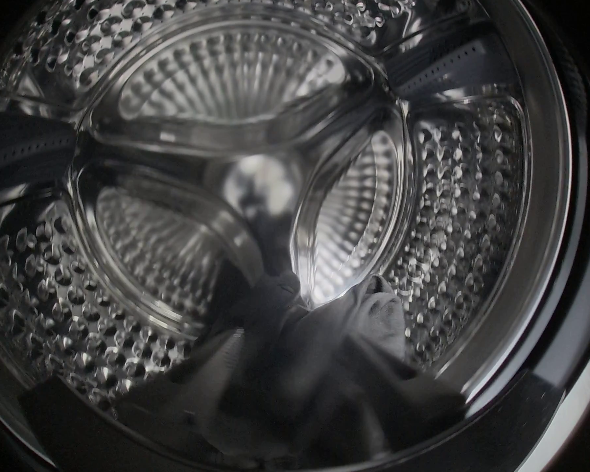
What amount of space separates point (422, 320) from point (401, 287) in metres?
0.064

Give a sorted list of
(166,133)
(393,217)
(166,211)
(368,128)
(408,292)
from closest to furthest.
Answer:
(166,133) < (166,211) < (368,128) < (408,292) < (393,217)

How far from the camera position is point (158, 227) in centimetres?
16.7

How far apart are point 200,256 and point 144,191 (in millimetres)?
103

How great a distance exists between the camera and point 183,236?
17.8 centimetres

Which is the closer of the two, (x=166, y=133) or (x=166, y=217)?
(x=166, y=133)

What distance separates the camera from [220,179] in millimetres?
175

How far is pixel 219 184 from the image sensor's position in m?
0.177

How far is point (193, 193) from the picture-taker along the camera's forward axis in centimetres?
16.8

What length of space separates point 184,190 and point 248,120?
102 millimetres

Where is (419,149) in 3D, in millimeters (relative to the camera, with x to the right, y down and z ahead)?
(190, -131, 209)

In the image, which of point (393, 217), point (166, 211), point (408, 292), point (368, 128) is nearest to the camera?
point (166, 211)

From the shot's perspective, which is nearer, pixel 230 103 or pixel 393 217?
pixel 230 103

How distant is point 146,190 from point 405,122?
36.0 cm

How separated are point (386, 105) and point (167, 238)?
339 mm

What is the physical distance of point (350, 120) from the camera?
182 mm

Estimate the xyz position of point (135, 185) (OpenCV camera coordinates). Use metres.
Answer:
(-0.182, -0.059, 0.145)

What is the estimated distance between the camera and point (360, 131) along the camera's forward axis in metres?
0.190

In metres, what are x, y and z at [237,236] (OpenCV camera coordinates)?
(-0.067, 0.000, 0.193)

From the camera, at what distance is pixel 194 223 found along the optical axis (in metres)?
0.178

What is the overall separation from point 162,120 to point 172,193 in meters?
0.083

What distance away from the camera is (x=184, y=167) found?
15.3 centimetres

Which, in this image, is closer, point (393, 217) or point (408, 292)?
point (408, 292)
